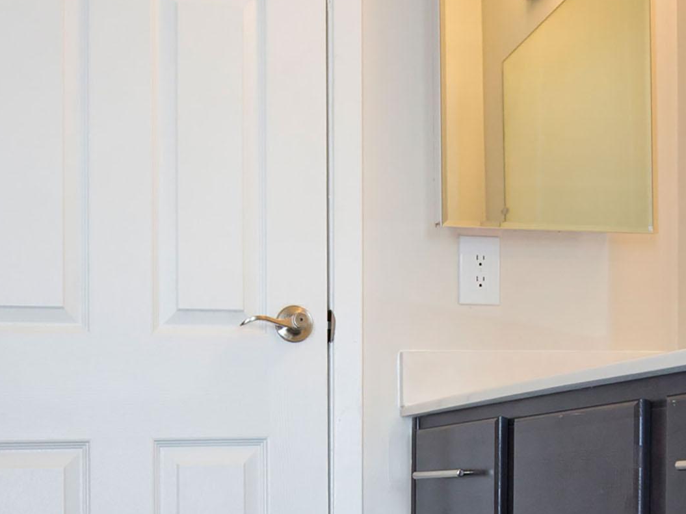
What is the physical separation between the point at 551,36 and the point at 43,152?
90 centimetres

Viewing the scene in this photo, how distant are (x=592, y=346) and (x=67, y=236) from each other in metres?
0.95

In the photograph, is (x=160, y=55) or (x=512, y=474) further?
(x=160, y=55)

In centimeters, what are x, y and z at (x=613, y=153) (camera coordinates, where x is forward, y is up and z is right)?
(209, 19, 49)

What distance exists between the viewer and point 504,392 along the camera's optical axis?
63.4 inches

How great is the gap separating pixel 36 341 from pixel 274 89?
583 mm

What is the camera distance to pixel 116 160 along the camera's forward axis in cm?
192

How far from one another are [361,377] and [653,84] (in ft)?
2.51

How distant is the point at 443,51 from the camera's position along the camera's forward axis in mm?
2045

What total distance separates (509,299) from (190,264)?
1.90ft

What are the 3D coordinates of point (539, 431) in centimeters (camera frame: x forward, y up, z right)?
(150, -23, 26)

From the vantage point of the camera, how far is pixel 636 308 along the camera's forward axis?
84.0 inches

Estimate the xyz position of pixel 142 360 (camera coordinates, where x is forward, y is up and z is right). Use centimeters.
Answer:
(190, -17, -33)

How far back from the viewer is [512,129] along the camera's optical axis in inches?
80.4

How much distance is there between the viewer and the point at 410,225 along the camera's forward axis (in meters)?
2.04

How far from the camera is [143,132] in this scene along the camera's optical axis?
6.37 ft

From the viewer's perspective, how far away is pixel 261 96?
2.00 metres

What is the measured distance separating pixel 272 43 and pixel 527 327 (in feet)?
2.22

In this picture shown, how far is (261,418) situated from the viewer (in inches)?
76.3

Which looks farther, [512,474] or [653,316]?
[653,316]
